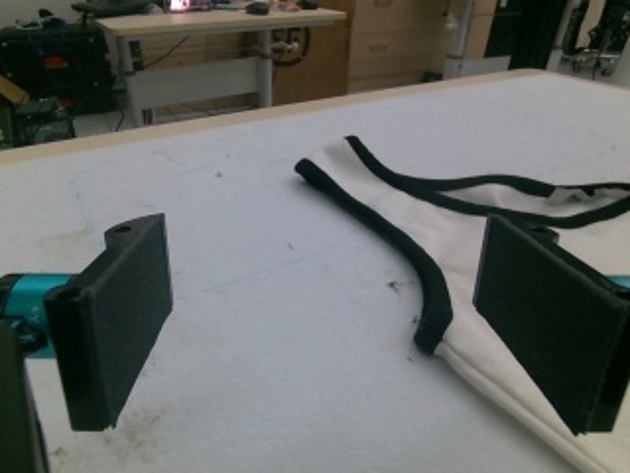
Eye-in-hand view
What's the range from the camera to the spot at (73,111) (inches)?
Approximately 94.3 in.
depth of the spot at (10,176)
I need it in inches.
11.4 in, roughly.
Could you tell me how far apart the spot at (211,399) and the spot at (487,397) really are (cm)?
It's about 9.9 cm.
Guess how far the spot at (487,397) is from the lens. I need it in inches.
It's about 6.2 in away.
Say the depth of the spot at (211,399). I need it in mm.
Around 150 mm.
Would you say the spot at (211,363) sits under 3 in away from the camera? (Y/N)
N.
